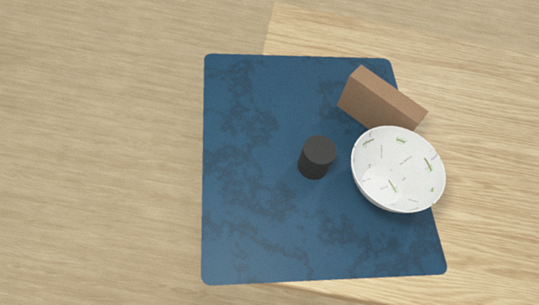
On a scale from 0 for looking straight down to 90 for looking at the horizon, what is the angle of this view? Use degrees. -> 30°.
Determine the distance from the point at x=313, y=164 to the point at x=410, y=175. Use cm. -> 17.3 cm.
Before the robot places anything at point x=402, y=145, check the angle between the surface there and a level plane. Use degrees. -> 62°.
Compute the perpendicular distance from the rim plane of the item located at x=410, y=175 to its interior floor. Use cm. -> 6.5 cm.
